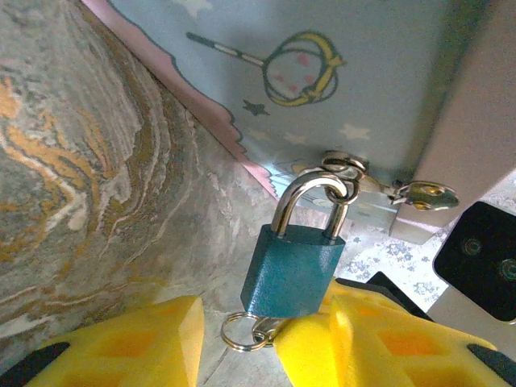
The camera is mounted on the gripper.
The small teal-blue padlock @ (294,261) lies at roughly 8.5 centimeters from the camera.
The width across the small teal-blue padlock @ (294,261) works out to 2.4 centimeters.
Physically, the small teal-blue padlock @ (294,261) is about 4.3 centimeters in length.
